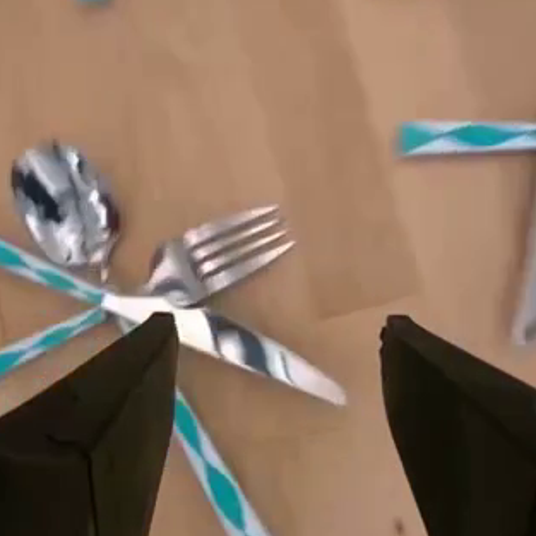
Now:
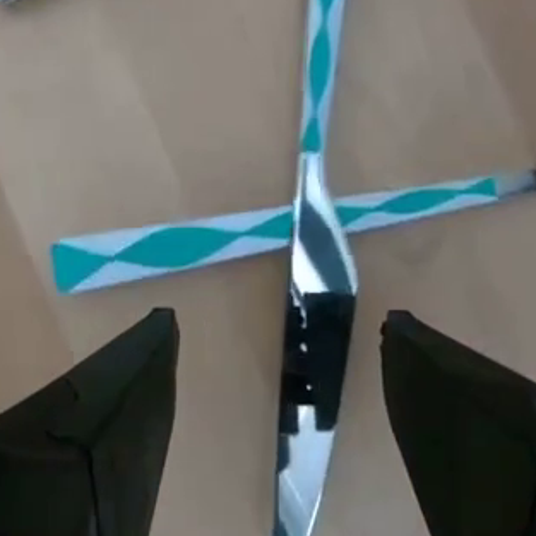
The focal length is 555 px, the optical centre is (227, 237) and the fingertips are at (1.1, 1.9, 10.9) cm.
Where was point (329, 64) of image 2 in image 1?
out of view
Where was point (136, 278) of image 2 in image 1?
[451, 151]
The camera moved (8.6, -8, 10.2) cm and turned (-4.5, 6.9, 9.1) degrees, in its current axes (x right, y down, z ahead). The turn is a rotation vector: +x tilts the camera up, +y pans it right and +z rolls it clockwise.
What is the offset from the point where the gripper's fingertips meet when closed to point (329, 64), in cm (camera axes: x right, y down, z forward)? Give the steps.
Same point in image 1: out of view, so can't triangulate
Depth ~ 15.1 cm
Right of the camera = (x - centre x) * depth / focal length = (329 - 227) * 15.1 / 555 = 2.8 cm
Down from the camera = (y - centre y) * depth / focal length = (64 - 237) * 15.1 / 555 = -4.7 cm
Offset = (right, down, depth) - fingertips = (2.8, -4.7, 15.1) - (1.1, 1.9, 10.9) = (1.7, -6.6, 4.2) cm
Is that point where the fingertips would close? no
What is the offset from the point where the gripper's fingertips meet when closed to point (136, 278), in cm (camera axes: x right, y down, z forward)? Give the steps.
Same point in image 1: (451, 151)
Lens distortion: small
With the camera's turn undone = (451, 151) rotated by (4.5, -6.9, -9.1) degrees = (361, 81)
Disparity in x = 361 - 136 = 225 px
Pixels from centre = 361 - 227 = 134 px
Depth = (focal length * move right - pixels from centre * move ahead) / disparity = (555 * 8.6 - 134 * 10.2) / 225 = (4773 - 1366.8) / 225 = 3406.2 / 225 = 15.1 cm
Right of the camera = (x - centre x) * depth / focal length = (136 - 227) * 15.1 / 555 = -2.5 cm
Down from the camera = (y - centre y) * depth / focal length = (278 - 237) * 15.1 / 555 = 1.1 cm
Offset = (right, down, depth) - fingertips = (-2.5, 1.1, 15.1) - (1.1, 1.9, 10.9) = (-3.6, -0.8, 4.2) cm
Is that point where the fingertips would close? no
